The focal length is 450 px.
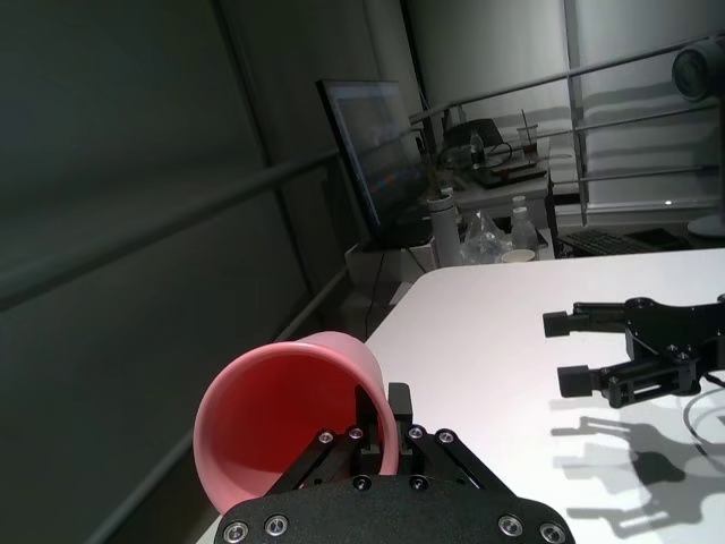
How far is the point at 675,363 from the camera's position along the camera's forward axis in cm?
25.4

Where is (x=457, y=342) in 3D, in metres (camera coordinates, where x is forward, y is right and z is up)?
(0.575, 0.127, -0.093)

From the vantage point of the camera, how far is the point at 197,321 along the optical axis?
40.68 inches

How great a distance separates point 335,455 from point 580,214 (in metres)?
3.383

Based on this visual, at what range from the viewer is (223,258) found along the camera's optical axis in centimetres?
114.4

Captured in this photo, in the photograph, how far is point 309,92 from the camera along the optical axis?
5.526ft

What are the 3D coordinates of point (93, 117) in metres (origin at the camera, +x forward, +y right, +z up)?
(0.862, -0.520, 0.302)

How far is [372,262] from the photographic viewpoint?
1.259 meters

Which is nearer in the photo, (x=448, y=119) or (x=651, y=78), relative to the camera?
(x=651, y=78)

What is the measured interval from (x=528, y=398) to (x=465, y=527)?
1.240 feet

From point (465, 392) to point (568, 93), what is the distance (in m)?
2.970

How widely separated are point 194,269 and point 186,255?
0.124 ft

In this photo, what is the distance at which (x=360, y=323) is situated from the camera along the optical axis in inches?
48.29

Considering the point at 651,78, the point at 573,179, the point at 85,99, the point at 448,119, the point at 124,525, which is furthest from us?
the point at 448,119

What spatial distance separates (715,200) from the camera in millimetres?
2700

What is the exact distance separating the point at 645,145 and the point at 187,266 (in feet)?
9.561

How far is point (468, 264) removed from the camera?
1.162 m

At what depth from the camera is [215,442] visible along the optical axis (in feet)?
0.528

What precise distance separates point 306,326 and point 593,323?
116.4cm

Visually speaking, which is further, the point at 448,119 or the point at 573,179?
the point at 448,119

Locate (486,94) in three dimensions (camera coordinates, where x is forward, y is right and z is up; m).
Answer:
(3.082, 0.891, 1.232)

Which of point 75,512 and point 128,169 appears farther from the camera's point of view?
point 128,169

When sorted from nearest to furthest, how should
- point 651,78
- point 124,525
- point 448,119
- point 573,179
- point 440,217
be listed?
point 124,525, point 440,217, point 651,78, point 573,179, point 448,119
